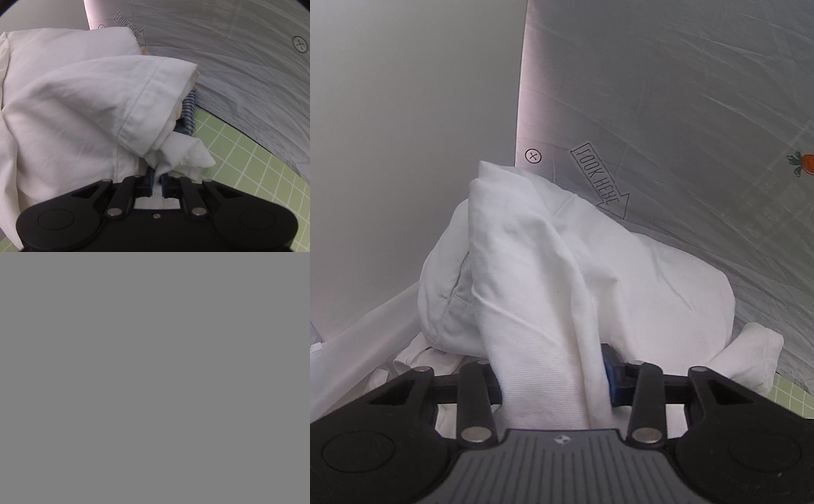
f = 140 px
The green grid mat at x=242, y=159 lies at roughly 222 mm from the camera.
The camera sees the surface at x=220, y=176 at a depth of 207 mm.
Of the surface at x=191, y=40 and the surface at x=262, y=108, the lower depth value goes to the surface at x=262, y=108.
Judging by eye, the surface at x=63, y=140 is 95 mm from the camera.
Looking through the camera, the surface at x=77, y=132 is about 98 mm away.
In camera coordinates, the surface at x=242, y=175 has a depth of 203 mm.
